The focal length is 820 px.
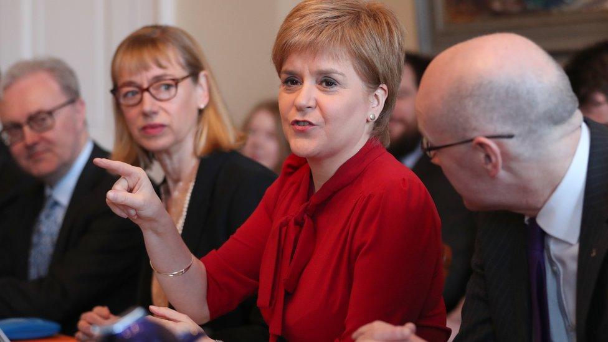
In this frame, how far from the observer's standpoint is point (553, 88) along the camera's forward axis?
5.41ft

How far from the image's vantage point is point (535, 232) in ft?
5.95

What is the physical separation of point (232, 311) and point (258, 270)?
0.42 m

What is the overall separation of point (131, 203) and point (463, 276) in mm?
1605

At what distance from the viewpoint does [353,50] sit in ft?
6.23

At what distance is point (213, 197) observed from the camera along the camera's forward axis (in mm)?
2725

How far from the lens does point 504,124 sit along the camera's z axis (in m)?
1.65

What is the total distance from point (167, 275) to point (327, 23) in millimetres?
757

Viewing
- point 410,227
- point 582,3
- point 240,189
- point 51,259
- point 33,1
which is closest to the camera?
point 410,227

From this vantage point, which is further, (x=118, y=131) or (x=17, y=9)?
(x=17, y=9)

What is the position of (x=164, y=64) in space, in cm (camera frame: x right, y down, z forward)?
(-48, -36, 281)

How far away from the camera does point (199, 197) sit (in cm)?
273

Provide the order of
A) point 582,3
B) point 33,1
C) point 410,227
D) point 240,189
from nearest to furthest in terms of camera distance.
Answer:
1. point 410,227
2. point 240,189
3. point 582,3
4. point 33,1

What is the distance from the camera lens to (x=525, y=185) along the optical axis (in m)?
1.71

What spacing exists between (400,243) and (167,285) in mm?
659

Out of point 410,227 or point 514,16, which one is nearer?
point 410,227

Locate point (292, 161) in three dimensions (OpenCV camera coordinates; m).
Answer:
(-0.03, -0.03, 2.21)

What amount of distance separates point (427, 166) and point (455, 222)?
0.43m

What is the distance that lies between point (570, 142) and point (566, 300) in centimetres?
35

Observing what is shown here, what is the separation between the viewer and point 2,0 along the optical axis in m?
5.00

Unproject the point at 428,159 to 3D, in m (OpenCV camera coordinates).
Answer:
(0.55, -0.05, 3.67)

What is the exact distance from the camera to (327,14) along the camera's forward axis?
1935mm
